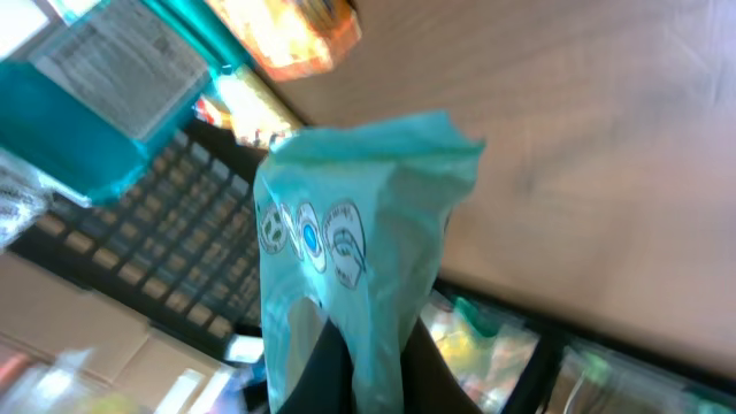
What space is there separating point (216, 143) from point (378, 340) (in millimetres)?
536

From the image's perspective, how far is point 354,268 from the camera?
79 millimetres

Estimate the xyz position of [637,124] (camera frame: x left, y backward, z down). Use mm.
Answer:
(-85, -115, -25)

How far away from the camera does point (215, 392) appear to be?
958mm

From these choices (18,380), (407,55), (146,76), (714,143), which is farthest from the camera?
(18,380)

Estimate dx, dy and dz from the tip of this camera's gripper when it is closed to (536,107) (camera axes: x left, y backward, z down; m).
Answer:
(-0.063, -0.041, -0.071)

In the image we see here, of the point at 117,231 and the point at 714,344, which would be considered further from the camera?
the point at 117,231

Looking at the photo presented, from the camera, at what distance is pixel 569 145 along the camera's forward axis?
0.459 feet

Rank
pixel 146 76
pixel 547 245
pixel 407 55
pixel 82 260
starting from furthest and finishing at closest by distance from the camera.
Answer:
pixel 82 260
pixel 547 245
pixel 146 76
pixel 407 55

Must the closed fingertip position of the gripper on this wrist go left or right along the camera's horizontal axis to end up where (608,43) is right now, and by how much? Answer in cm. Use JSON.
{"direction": "right", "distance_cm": 6.7}

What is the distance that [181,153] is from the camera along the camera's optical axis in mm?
520

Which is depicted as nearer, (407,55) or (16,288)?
(407,55)

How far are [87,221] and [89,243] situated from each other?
0.03 m

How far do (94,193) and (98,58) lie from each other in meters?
0.07

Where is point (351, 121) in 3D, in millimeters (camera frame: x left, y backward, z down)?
(9, -245, -55)

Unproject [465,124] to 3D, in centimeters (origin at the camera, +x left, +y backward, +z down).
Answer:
(-4.6, -17.1, -3.7)

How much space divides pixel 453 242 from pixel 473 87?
0.18 metres

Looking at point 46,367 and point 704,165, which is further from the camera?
point 46,367

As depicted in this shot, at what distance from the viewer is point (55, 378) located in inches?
31.28

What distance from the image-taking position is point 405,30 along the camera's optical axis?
0.15m

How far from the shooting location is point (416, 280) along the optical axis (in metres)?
0.08

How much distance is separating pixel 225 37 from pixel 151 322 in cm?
43.8

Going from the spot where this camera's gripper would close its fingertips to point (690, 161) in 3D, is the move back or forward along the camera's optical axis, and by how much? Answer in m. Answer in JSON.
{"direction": "forward", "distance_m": 0.019}

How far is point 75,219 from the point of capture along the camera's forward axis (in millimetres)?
458

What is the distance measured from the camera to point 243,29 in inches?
6.49

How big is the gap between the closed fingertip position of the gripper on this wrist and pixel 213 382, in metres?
1.03

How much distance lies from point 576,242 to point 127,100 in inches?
9.33
